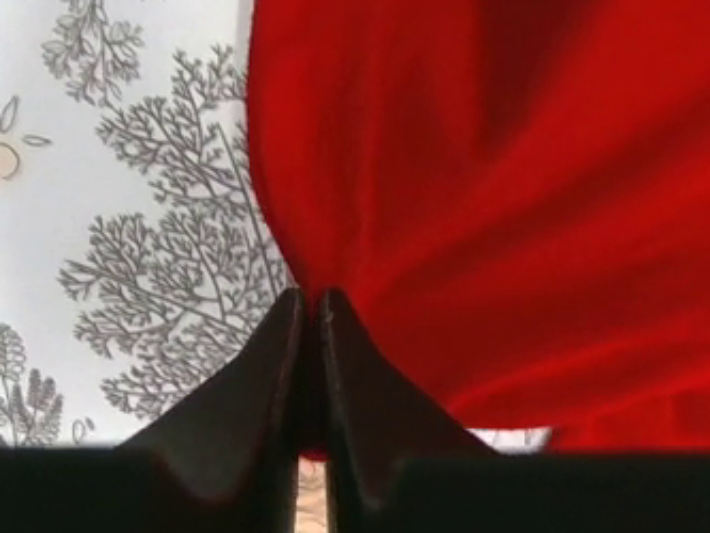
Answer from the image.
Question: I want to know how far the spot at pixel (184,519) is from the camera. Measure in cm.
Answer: It's roughly 4.2 centimetres from the lens.

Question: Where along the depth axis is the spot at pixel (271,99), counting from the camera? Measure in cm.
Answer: Approximately 14.6 centimetres.

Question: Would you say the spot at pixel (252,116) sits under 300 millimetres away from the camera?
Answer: yes

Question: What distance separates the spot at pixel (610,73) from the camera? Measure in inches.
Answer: Maybe 5.7 inches.

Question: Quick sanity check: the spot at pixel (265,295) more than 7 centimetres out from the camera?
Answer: yes

